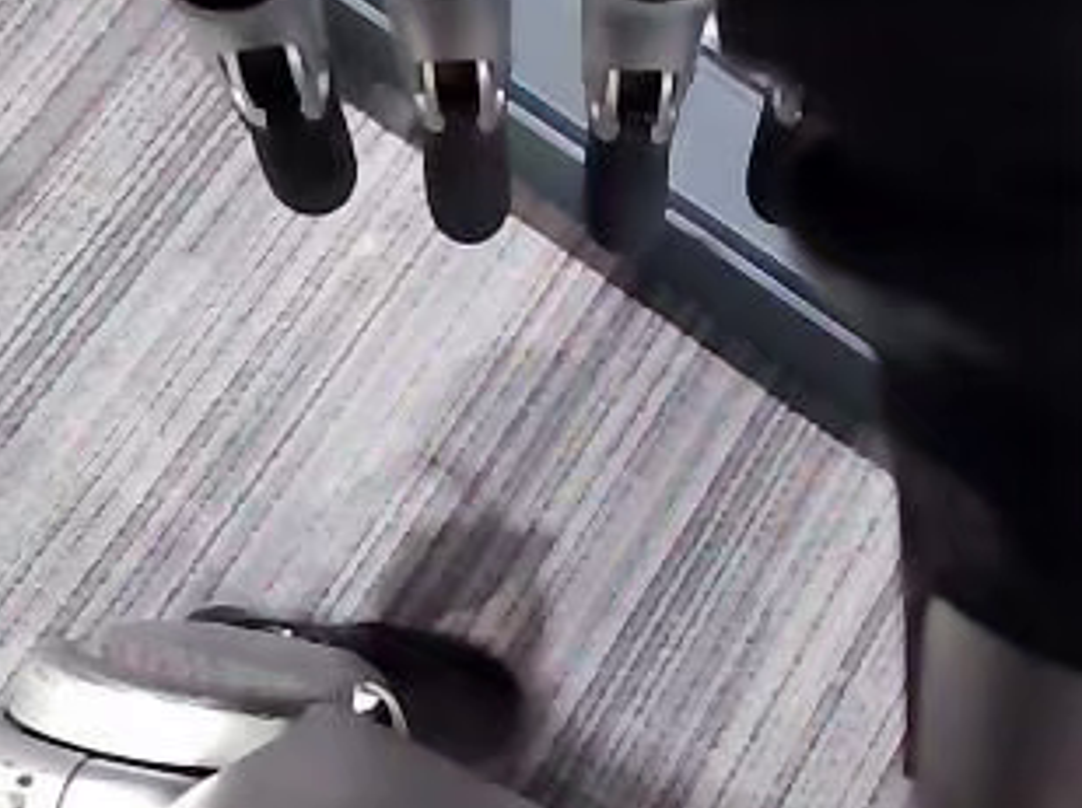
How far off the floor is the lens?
57.6 cm

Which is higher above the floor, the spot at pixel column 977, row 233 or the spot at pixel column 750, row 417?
the spot at pixel column 977, row 233

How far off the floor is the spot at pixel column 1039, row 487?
50.9 cm

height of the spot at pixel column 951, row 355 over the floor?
51.1 cm

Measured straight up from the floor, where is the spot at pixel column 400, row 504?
0.0 cm

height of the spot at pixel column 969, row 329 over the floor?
51.4 cm

